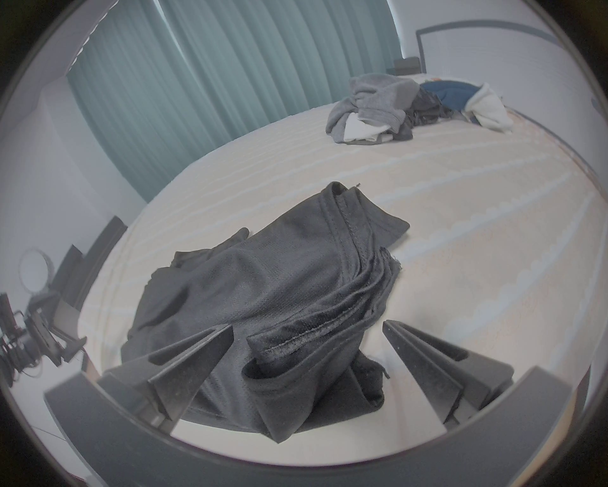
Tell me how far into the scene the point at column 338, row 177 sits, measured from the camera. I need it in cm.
About 23.5 centimetres.
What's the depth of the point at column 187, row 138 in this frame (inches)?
Roughly 48.9 inches.
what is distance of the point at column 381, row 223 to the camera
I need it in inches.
About 5.2 inches from the camera.
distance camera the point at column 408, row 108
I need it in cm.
Roughly 26.4 centimetres from the viewpoint.
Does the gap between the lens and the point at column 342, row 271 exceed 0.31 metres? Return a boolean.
False
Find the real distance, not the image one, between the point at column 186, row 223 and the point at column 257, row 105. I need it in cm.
About 137.6 centimetres apart.
